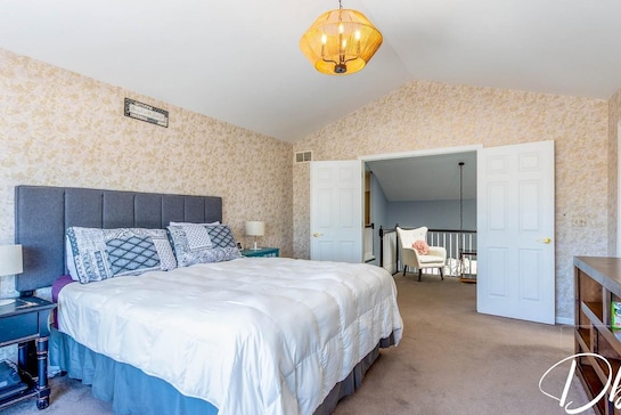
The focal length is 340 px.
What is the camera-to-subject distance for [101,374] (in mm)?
1992

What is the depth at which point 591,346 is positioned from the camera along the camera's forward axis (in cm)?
216

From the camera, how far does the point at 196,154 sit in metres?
3.98

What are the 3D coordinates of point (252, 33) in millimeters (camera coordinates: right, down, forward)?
(-498, -1472, 2963)

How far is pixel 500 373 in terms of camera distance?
8.32ft

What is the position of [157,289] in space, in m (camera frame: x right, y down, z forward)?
(-0.94, 0.50, 2.06)

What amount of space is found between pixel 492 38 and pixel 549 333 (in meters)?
2.85

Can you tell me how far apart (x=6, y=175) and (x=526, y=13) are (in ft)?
12.6

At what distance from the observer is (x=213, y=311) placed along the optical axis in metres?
1.55

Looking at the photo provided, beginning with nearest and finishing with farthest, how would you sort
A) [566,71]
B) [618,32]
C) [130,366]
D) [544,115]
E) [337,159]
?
[130,366] → [618,32] → [566,71] → [544,115] → [337,159]

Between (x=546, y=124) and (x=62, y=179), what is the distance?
4.86m

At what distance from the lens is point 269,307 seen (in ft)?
5.23

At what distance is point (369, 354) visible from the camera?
2.49 metres

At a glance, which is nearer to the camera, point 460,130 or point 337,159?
point 460,130

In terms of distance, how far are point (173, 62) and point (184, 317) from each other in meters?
2.44

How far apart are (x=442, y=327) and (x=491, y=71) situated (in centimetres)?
272

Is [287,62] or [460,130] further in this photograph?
[460,130]

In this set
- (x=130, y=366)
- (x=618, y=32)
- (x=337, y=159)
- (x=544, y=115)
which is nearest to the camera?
(x=130, y=366)

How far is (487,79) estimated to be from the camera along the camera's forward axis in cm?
396

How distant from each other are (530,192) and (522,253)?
69cm

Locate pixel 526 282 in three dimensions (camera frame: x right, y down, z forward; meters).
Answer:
(2.42, 0.84, 3.88)

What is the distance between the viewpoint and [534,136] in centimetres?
401

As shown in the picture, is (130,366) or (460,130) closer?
(130,366)
